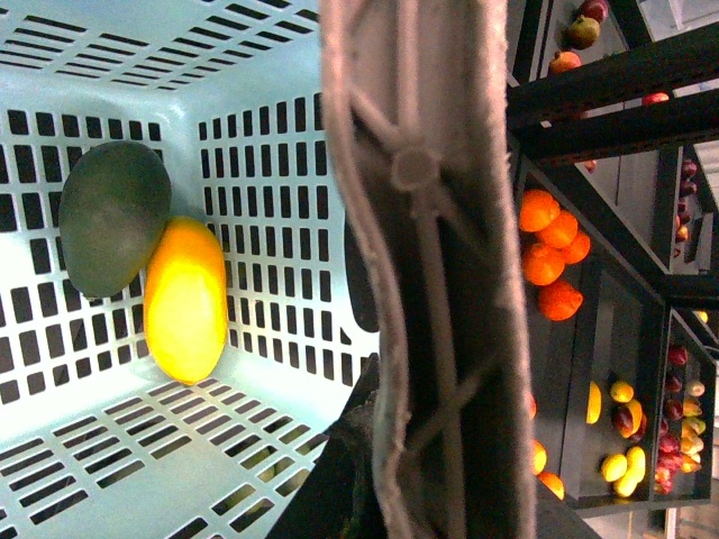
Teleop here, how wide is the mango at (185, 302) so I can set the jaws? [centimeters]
I'd say 5.2 cm.
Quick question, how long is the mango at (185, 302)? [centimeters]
Best guess, 11.6 cm.
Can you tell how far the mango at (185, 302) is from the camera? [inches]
The depth is 11.4 in.
